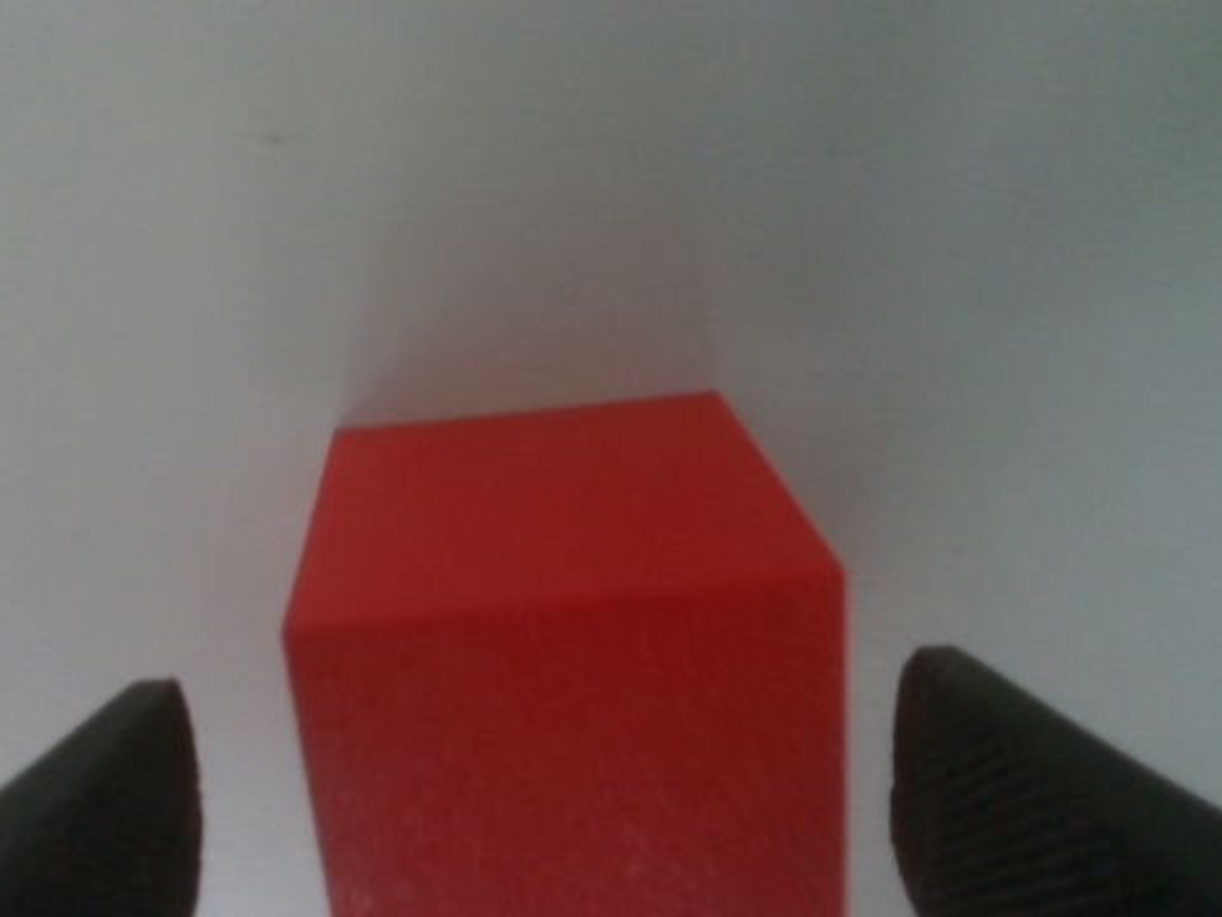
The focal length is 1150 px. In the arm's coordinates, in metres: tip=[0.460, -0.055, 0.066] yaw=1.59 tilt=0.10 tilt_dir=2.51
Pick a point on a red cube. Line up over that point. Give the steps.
Red cube: at (566, 650)
Where the gripper would land: (568, 741)
Gap right in the image ≈ -0.002 m
Gap up in the image ≈ 0.018 m
Image right, in the arm's axes = (cos(yaw), sin(yaw)) = (cos(1.59), sin(1.59)) = (-0.019, 1.000)
Image up, in the arm's axes = (-sin(yaw), cos(yaw)) = (-1.000, -0.019)
Move = gap right · image right + gap up · image up = -0.002 · (-0.019, 1.000) + 0.018 · (-1.000, -0.019) = (-0.018, -0.002) m
Goal = tip + move = (0.460, -0.055) + (-0.018, -0.002) = (0.442, -0.057) m
Length of the move = √((-0.018)² + (-0.002)²) = 0.018 m
Lined up already (within 0.02 m)? 0.018 < 0.02, so yes
